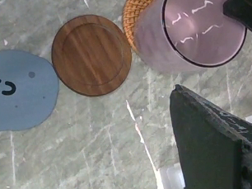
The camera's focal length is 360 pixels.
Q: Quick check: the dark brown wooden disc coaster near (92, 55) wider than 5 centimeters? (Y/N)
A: Y
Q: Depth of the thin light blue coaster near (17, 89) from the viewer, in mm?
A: 366 millimeters
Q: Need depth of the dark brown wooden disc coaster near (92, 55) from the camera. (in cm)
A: 39.1 centimeters
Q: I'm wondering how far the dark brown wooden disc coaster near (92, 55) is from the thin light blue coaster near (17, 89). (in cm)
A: 8.8 centimeters
